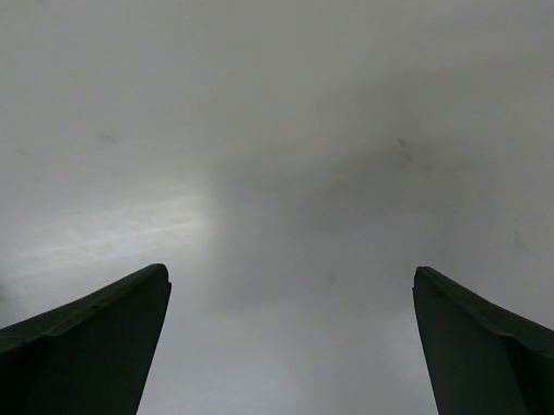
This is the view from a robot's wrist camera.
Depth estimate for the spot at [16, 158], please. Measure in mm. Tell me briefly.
Measured from the camera, the spot at [16, 158] is 245mm away.
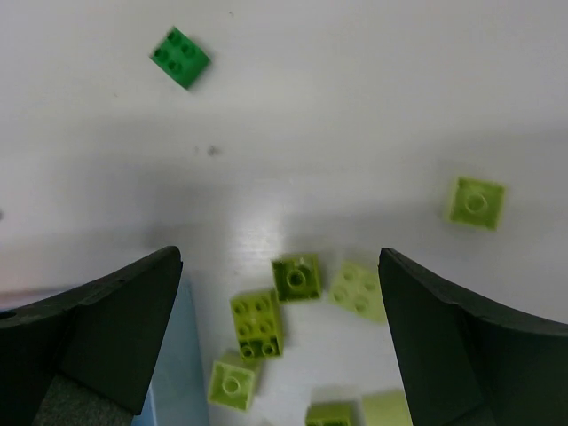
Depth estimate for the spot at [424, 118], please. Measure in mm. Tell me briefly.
Measured from the camera, the spot at [424, 118] is 256mm away.
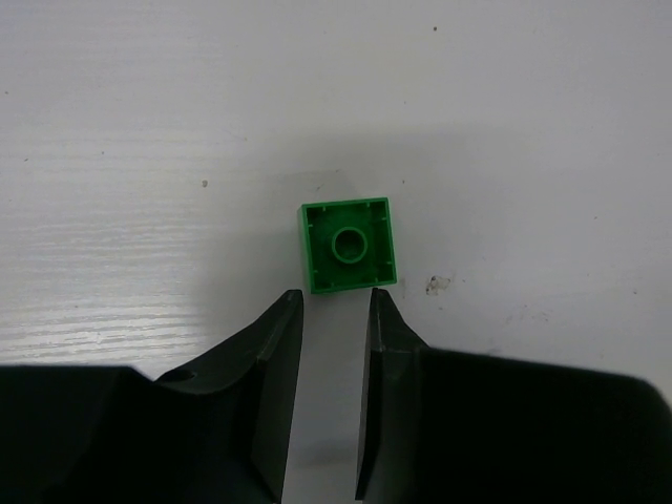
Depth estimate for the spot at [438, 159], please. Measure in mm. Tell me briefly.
Measured from the camera, the spot at [438, 159] is 178mm away.
